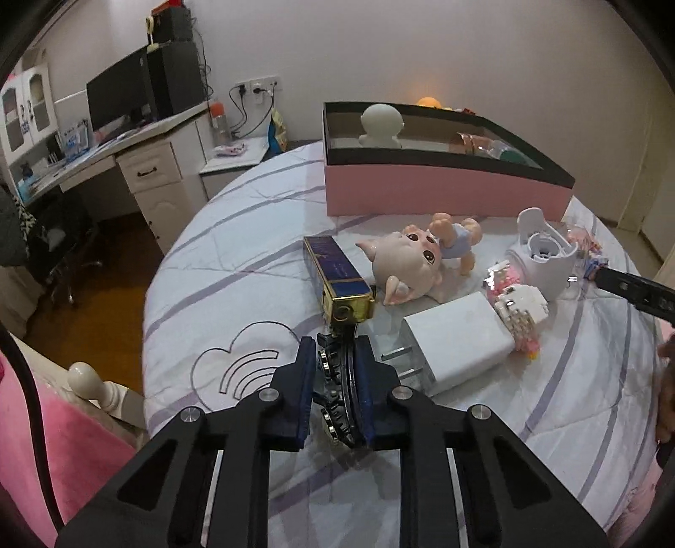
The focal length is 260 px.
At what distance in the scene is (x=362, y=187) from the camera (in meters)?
0.188

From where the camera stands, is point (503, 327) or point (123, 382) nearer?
point (503, 327)

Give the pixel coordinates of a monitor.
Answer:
(118, 97)

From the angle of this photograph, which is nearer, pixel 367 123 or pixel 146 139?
pixel 367 123

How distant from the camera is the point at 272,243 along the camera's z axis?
180 millimetres

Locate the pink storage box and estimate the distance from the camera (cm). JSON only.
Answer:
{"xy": [443, 185], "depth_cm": 18.7}

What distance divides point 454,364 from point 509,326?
3.9 cm

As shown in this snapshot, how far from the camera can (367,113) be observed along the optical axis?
0.239 m

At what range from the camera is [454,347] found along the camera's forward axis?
0.102 meters

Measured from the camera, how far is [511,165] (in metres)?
0.170

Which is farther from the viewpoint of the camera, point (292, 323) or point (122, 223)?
point (122, 223)

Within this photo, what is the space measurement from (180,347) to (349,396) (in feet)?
0.315

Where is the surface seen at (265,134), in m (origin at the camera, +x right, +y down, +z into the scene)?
(-0.342, -0.749, 1.181)

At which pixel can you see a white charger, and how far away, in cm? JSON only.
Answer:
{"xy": [457, 341], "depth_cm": 10.4}

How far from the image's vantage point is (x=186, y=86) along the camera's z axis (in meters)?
0.784

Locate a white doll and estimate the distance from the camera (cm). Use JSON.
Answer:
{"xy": [379, 124], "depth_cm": 24.0}

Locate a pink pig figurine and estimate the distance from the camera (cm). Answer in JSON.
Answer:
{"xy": [415, 261], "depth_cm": 12.7}

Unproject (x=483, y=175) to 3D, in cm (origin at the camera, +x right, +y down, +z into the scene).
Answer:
(12.7, -8.5, 17.8)

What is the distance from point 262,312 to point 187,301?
54 millimetres

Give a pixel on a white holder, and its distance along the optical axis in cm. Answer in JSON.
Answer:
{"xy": [544, 253], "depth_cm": 13.1}

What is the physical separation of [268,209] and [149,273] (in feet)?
4.312

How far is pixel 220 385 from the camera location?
0.110 m

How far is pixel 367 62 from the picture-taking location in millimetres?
922
